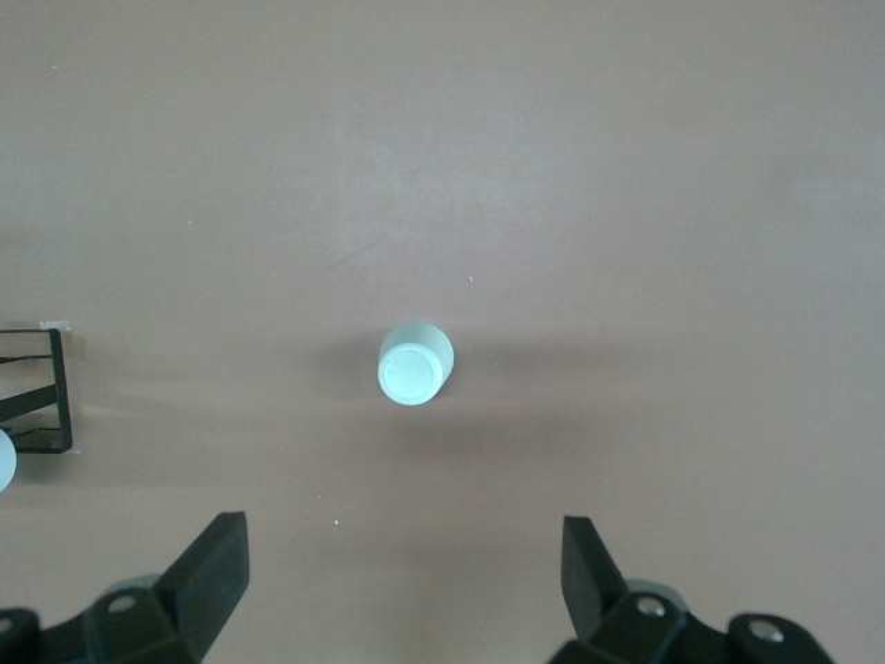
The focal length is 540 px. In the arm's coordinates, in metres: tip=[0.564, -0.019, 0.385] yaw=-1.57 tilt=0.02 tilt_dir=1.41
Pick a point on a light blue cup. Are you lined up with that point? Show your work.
Light blue cup: at (416, 358)
Going straight down, the gripper lands at: (437, 363)
Offset right in the image ≈ -0.018 m
Offset up in the image ≈ 0.005 m
Image right, in the arm's axes = (cos(yaw), sin(yaw)) = (cos(-1.57), sin(-1.57)) = (0.001, -1.000)
Image up, in the arm's axes = (-sin(yaw), cos(yaw)) = (1.000, 0.001)
Move = offset right × image right + offset up × image up = -0.018 × (0.001, -1.000) + 0.005 × (1.000, 0.001) = (0.005, 0.018) m
New position = tip + move = (0.564, -0.019) + (0.005, 0.018) = (0.569, -0.001) m
Distance to move = √(0.005² + 0.018²) = 0.019 m
Lined up (within 0.02 m)? 0.019 < 0.02, so yes
